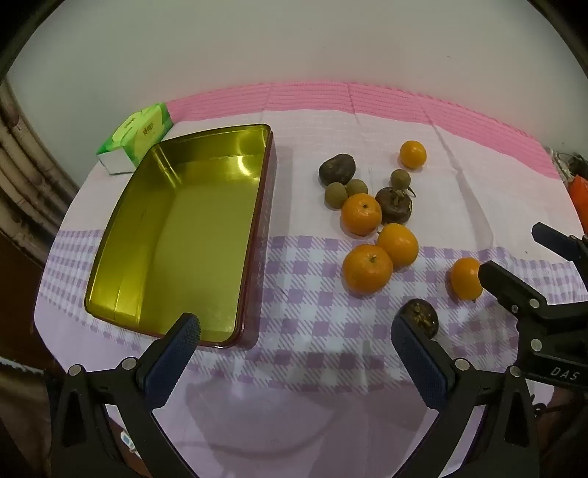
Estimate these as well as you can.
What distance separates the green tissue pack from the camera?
0.285 metres
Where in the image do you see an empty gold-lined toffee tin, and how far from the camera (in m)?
(191, 235), 0.233 metres
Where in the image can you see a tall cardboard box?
I don't see a tall cardboard box.
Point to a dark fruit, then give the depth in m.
(421, 316), 0.155 metres
